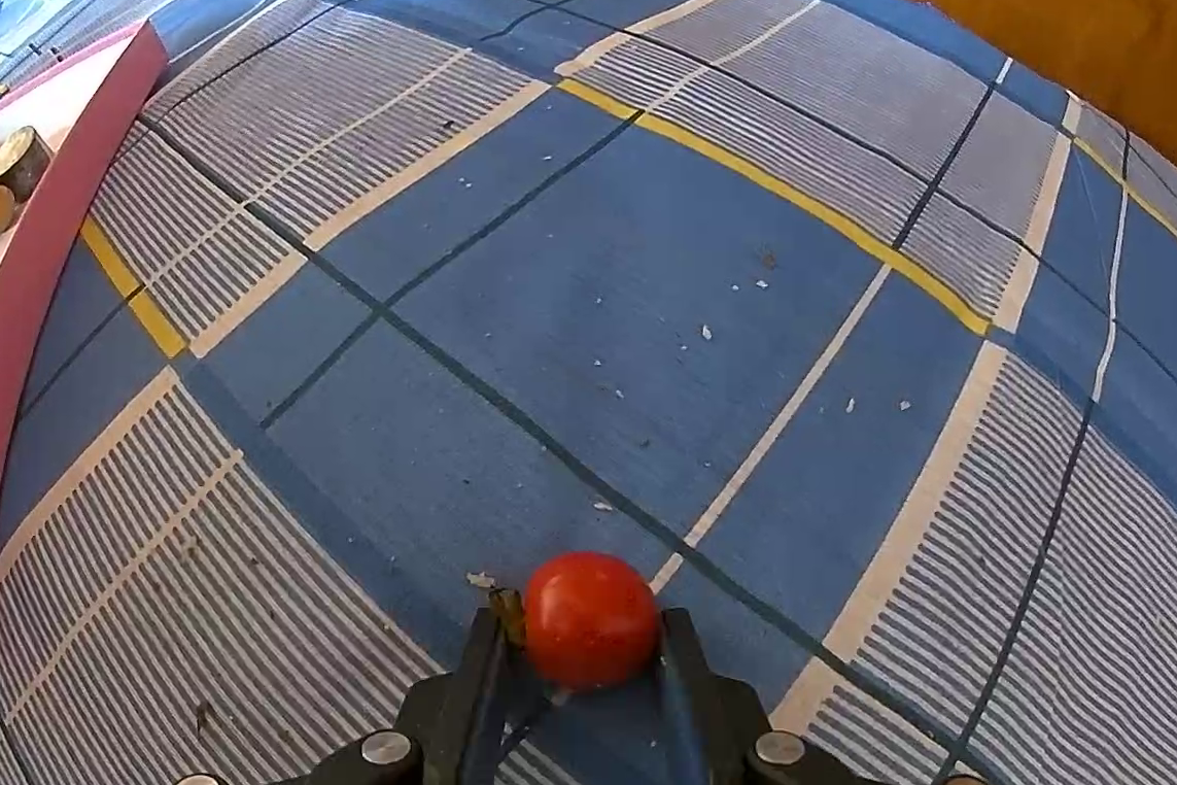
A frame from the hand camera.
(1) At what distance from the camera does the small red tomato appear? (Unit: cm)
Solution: About 10.9 cm.
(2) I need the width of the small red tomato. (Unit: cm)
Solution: Somewhere near 2.5 cm.
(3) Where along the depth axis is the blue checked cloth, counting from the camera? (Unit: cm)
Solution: About 16.2 cm.
